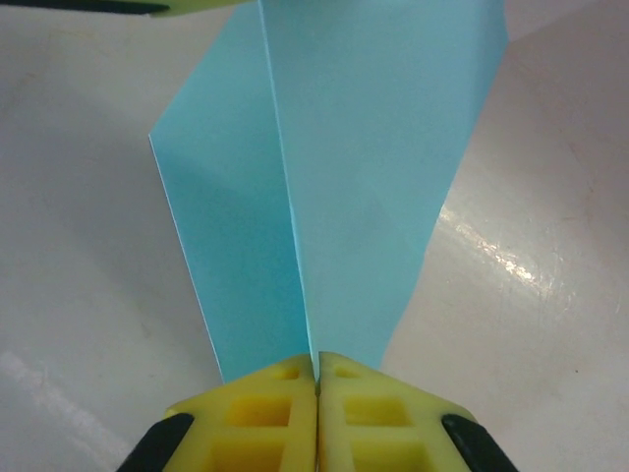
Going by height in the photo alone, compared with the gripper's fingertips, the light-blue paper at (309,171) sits higher.
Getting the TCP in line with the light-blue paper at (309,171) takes 0 cm left and 3 cm up.
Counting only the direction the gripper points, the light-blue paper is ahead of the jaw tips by 6 cm.
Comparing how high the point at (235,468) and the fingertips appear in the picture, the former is lower.
